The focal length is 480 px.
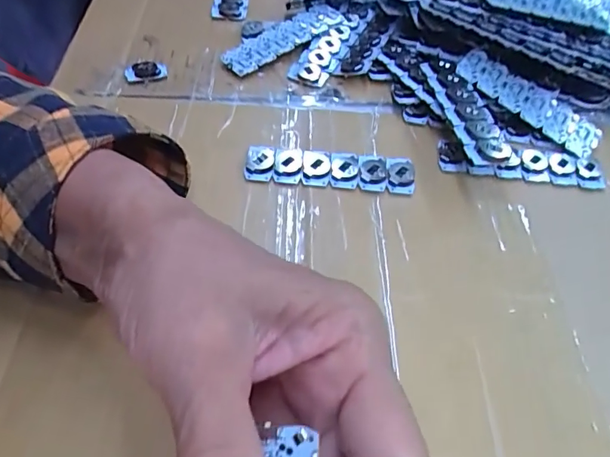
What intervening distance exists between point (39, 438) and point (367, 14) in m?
0.376

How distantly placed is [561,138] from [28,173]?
321 mm

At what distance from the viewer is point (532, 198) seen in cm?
30.5

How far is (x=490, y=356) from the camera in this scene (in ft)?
0.788

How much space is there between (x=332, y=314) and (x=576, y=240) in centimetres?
21.4

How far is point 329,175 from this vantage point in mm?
301

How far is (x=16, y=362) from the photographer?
0.231 metres

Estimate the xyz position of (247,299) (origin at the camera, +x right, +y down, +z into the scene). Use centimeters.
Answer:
(-1.6, 2.0, 13.5)

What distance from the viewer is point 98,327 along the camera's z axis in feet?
0.779

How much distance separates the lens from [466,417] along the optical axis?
0.726ft

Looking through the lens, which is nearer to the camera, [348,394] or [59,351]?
[348,394]

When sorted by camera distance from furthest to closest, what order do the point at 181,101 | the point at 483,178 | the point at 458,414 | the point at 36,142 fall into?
the point at 181,101, the point at 483,178, the point at 458,414, the point at 36,142

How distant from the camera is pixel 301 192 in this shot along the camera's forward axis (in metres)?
0.298

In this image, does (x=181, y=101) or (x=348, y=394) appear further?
(x=181, y=101)

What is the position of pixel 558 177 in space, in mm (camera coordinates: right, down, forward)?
(167, -33, 312)

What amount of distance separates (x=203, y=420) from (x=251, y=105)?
0.882 feet

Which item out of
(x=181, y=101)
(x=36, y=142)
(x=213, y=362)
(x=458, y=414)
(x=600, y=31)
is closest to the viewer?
(x=213, y=362)

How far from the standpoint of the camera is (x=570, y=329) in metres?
0.254

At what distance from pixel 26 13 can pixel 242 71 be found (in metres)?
0.524

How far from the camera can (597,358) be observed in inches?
9.64

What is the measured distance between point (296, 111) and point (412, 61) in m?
0.097

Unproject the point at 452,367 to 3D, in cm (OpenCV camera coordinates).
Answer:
(7.3, 6.9, 23.5)
